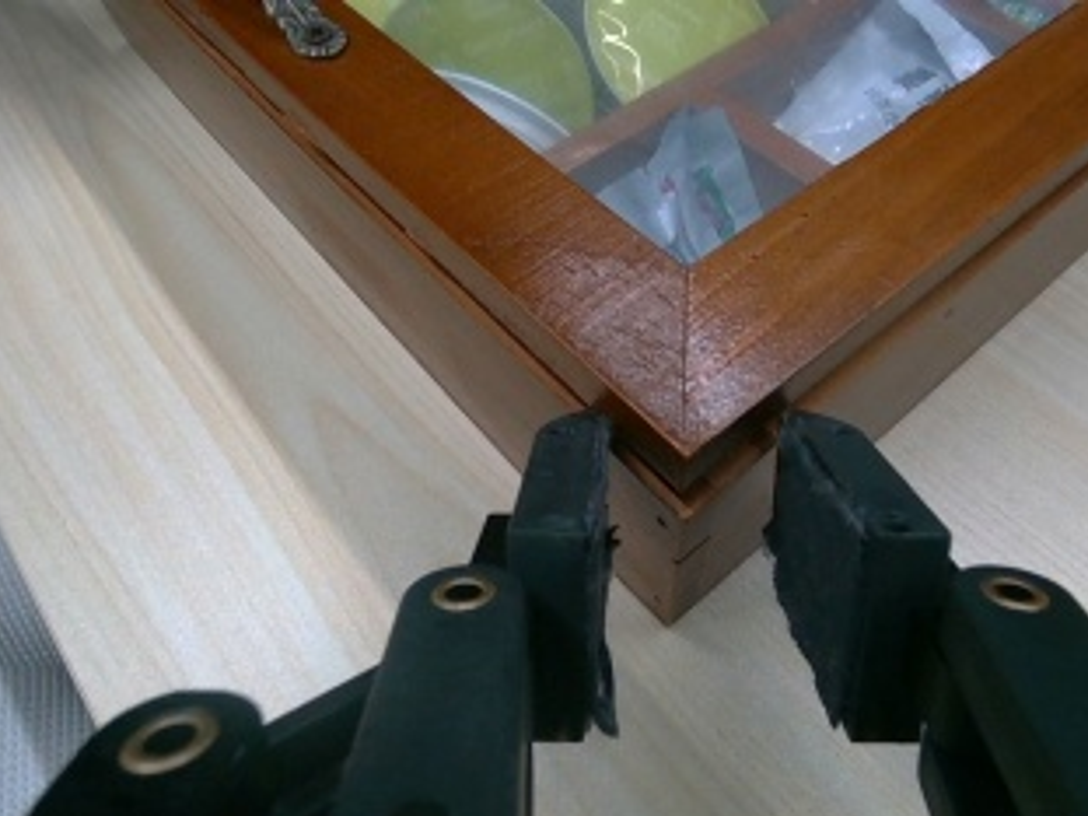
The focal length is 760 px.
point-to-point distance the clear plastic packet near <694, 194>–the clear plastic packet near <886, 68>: 0.062 m
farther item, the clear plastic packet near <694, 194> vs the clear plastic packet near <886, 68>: the clear plastic packet near <886, 68>
